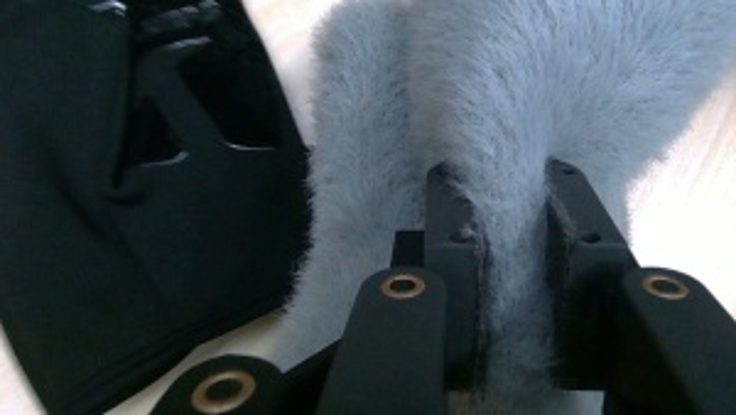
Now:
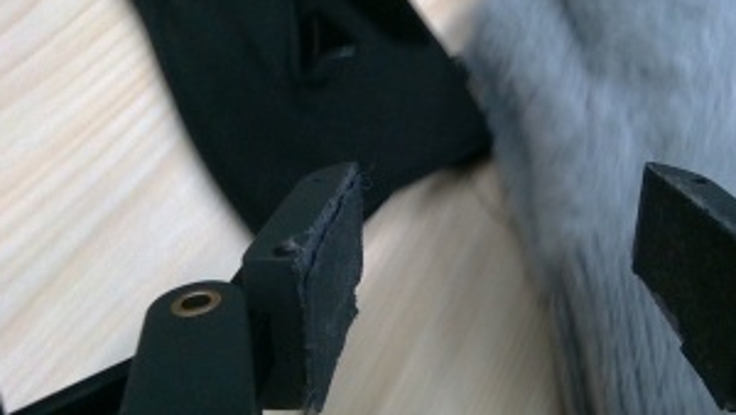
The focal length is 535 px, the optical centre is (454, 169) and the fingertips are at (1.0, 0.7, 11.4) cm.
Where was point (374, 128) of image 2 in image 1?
[189, 257]
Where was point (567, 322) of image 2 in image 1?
out of view
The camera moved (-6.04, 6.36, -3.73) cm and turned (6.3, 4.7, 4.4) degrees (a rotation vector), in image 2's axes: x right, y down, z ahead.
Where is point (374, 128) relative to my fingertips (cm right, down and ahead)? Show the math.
Match in image 1: (189, 257)
Lens distortion: small
With the camera's turn undone = (189, 257) rotated by (-6.3, -4.7, -4.4) degrees = (134, 348)
Shift in x = 134 - 374 = -240 px
Pixels from centre = 134 - 454 = -320 px
Depth = (focal length × move right - pixels from centre × move ahead) / shift = (535 × (-6.04) - (-320) × (-3.73)) / (-240) = (-3231.4 - 1193.6) / (-240) = -4425 / (-240) = 18.4 cm
Right of the camera = (x - centre x) × depth / focal length = (374 - 454) × 18.4 / 535 = -2.8 cm
Down from the camera = (y - centre y) × depth / focal length = (128 - 169) × 18.4 / 535 = -1.4 cm
Offset = (right, down, depth) - fingertips = (-2.8, -1.4, 18.4) - (1.0, 0.7, 11.4) = (-3.8, -2.1, 7.0) cm
Between the fingers? no
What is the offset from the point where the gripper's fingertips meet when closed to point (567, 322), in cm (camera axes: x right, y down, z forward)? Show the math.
Match in image 1: out of view, so can't triangulate
Depth by eye ≈ 16.5 cm
Right of the camera = (x - centre x) × depth / focal length = (567 - 454) × 16.5 / 535 = 3.5 cm
Down from the camera = (y - centre y) × depth / focal length = (322 - 169) × 16.5 / 535 = 4.7 cm
Offset = (right, down, depth) - fingertips = (3.5, 4.7, 16.5) - (1.0, 0.7, 11.4) = (2.5, 4.0, 5.1) cm
Between the fingers? no
